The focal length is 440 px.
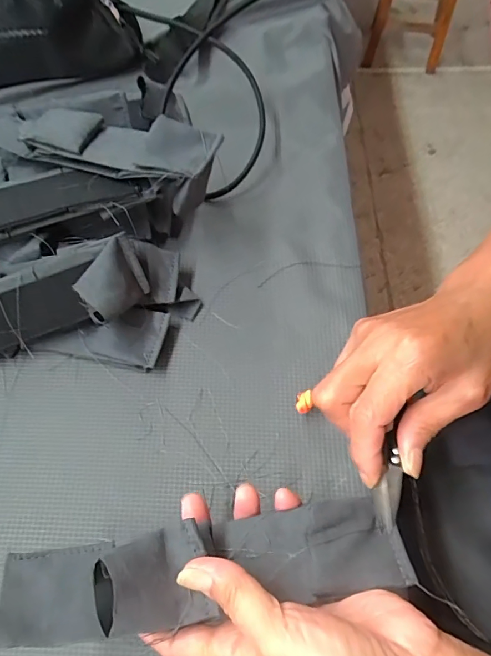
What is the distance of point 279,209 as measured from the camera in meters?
0.420

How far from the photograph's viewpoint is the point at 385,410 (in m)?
0.210

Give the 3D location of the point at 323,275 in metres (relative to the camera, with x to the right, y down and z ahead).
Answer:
(0.063, -0.041, 0.377)

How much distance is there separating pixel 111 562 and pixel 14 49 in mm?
536

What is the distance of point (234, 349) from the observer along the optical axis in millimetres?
340

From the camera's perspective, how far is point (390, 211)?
5.095 feet

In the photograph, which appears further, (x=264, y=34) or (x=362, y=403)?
(x=264, y=34)

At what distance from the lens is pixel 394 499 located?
0.734 feet

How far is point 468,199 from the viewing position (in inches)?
63.09

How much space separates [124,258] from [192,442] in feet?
0.453

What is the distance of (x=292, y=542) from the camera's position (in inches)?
8.14

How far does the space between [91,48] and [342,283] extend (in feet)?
1.244

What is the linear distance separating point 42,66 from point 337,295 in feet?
1.345

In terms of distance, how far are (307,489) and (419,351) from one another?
12.4 cm

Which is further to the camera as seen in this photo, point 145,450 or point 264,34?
point 264,34

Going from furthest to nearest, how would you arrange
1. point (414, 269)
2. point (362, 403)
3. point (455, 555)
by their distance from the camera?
point (414, 269)
point (455, 555)
point (362, 403)

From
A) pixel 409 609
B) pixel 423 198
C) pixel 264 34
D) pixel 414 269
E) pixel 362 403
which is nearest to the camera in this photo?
pixel 409 609

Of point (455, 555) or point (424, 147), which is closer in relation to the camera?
point (455, 555)

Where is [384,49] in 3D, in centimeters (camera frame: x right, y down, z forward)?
(51.8, -102.7, 184.7)

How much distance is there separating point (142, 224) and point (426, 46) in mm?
2015

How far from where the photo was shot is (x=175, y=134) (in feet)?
1.091

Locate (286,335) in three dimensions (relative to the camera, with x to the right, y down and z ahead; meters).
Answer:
(0.031, 0.008, 0.347)

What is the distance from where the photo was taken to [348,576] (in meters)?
0.196
